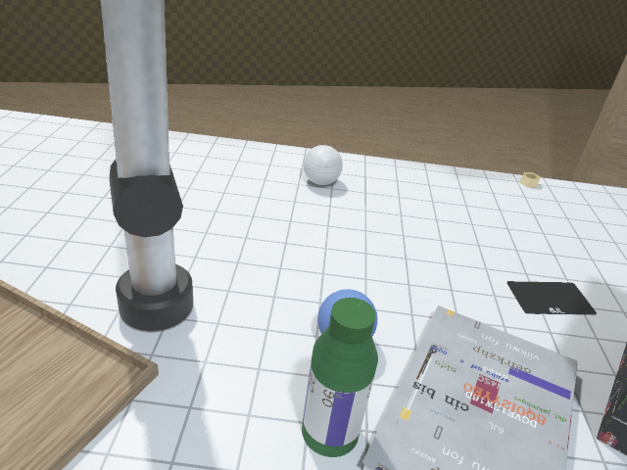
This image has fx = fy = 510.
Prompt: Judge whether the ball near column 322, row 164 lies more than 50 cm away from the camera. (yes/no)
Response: yes

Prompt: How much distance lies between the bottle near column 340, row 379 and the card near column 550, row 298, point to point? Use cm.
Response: 34.8 cm

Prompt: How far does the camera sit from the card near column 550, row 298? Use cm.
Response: 58.6 cm

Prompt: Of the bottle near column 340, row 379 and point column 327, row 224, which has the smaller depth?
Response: the bottle near column 340, row 379

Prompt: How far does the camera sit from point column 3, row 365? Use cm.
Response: 43.6 cm

